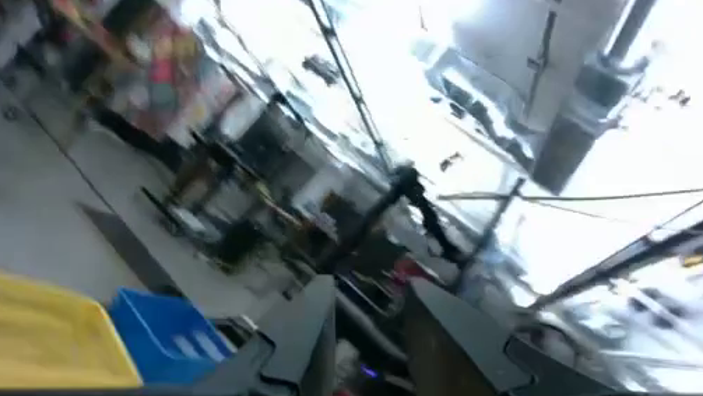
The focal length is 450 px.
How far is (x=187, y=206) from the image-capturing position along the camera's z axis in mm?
4684

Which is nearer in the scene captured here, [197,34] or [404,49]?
[404,49]

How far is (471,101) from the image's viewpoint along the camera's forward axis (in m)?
4.216

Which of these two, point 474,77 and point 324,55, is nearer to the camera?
point 474,77

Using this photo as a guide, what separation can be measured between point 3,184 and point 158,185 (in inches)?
99.68

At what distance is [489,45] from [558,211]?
5.539ft

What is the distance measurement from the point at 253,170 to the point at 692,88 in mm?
3663

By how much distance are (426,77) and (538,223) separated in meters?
1.727

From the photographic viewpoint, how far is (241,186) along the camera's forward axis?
15.628ft

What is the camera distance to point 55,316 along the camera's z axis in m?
0.412

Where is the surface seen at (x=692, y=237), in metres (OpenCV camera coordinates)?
(2.554, 0.297, 3.471)

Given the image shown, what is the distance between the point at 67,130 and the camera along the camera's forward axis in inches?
161.59

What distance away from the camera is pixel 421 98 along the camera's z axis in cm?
455.5

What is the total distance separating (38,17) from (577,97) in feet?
11.945

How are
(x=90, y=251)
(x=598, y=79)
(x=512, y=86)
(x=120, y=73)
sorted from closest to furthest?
(x=90, y=251), (x=598, y=79), (x=512, y=86), (x=120, y=73)

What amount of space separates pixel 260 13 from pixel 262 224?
2.135 meters

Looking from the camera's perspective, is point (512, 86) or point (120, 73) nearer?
point (512, 86)

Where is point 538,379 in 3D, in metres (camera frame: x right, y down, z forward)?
(0.025, 0.024, 0.061)

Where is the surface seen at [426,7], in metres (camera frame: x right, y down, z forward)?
(0.589, -1.491, 3.642)

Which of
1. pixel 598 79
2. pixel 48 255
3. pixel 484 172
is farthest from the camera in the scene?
pixel 484 172

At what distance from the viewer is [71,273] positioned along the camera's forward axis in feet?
7.570

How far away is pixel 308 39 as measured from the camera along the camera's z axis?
4.632 meters

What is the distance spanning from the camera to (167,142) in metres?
5.189
